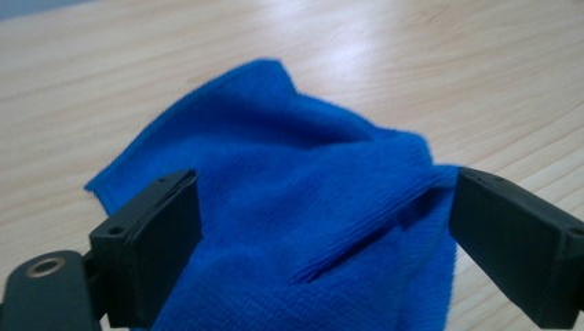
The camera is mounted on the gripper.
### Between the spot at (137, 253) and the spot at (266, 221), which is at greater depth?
The spot at (266, 221).

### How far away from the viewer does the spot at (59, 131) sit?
19.9 centimetres.

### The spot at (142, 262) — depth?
6.5 centimetres.

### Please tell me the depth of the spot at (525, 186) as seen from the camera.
16.3 centimetres.

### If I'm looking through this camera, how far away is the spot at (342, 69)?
22.8 centimetres.

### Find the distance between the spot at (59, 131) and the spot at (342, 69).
20.3 centimetres.

